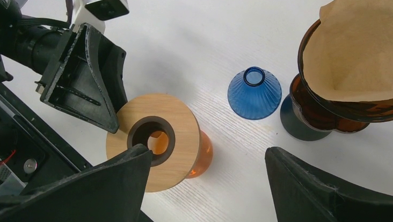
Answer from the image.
To grasp the shiny ribbed blue dripper seen at column 253, row 97, the jaws have to slide right.
The side of the gripper that the matt brown paper filter seen at column 372, row 46 is on is the right.
Looking down the gripper's axis, the fingertips are behind the shiny ribbed blue dripper seen at column 253, row 97 by 7.0 inches.
The forward distance from the fingertips along the approach axis to the matt brown paper filter seen at column 372, row 46 is 4.2 inches.
